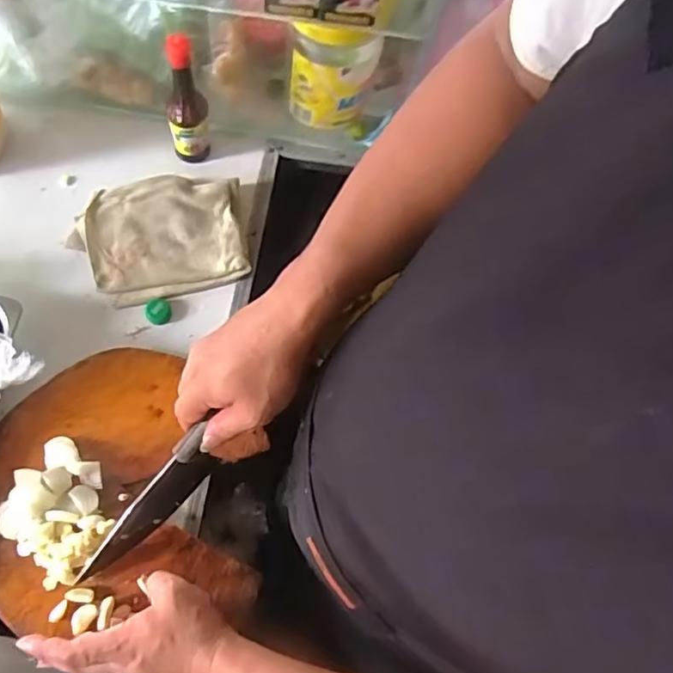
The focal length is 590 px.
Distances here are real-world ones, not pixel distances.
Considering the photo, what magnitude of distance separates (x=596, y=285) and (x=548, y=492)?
0.265 ft

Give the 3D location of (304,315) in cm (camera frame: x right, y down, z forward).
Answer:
(-2.6, -1.2, 44.4)

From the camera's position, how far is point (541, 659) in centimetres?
22.4

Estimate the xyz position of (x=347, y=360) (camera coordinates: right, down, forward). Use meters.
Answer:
(0.005, 0.018, 0.387)

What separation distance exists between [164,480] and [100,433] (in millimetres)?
125

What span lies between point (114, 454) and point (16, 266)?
0.855 ft

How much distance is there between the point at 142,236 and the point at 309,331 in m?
0.34

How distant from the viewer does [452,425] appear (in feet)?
0.97

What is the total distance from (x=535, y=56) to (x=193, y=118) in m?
0.43

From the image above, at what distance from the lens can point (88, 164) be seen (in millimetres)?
734

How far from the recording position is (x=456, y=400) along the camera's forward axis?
0.30 meters

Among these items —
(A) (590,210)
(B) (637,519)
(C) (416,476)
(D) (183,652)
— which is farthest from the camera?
(D) (183,652)

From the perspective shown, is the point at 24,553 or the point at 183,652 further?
the point at 24,553

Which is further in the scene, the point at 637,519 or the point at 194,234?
the point at 194,234

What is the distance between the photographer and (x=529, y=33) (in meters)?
0.39

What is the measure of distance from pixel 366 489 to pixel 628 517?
0.494ft

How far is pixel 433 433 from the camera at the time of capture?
12.02 inches

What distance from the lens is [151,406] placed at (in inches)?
23.91

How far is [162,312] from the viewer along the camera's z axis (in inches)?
26.17

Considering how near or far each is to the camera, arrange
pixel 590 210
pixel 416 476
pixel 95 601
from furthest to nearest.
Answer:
pixel 95 601
pixel 416 476
pixel 590 210

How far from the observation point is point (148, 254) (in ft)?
2.25

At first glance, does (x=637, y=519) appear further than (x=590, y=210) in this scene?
No

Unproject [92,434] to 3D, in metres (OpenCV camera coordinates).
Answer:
(-0.256, 0.103, 0.576)
